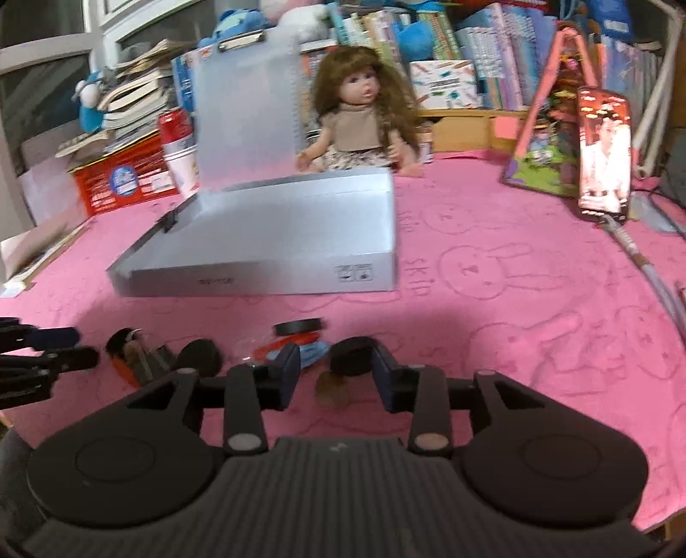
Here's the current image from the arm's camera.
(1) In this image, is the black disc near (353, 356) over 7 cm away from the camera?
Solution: yes
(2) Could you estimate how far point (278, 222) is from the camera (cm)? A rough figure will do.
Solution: 38 cm
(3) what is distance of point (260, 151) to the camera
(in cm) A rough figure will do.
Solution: 54 cm
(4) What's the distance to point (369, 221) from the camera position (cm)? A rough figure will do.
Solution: 35 cm
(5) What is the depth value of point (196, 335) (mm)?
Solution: 236 mm
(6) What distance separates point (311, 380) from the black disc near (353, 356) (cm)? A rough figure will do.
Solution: 4 cm
